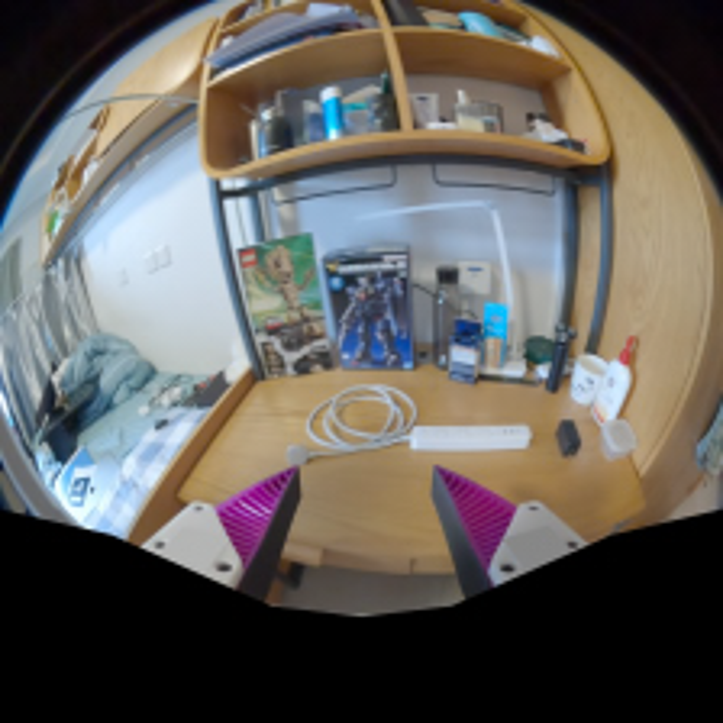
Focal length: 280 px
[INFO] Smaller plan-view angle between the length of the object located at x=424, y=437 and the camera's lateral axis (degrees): 11
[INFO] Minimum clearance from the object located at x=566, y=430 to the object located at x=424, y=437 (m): 0.057
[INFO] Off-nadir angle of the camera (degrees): 59
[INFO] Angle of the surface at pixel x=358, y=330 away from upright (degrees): 1
